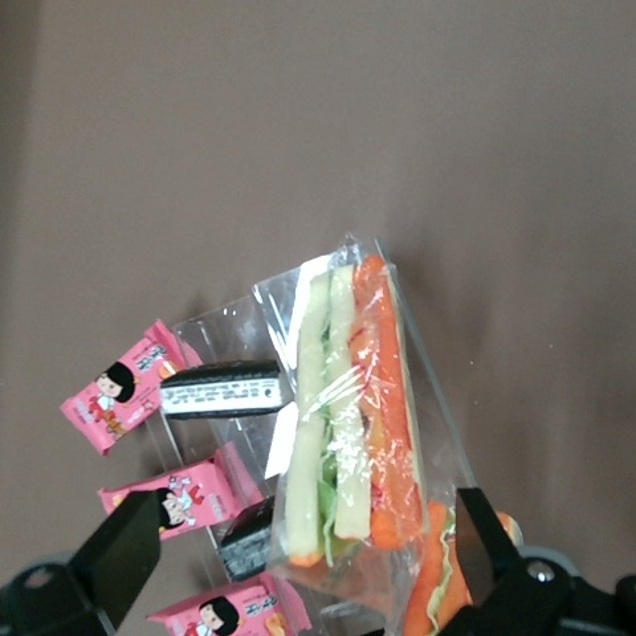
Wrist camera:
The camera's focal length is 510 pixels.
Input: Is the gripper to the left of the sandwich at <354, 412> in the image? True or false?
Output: true
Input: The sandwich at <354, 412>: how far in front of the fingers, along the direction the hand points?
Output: About 2.2 in along the axis.
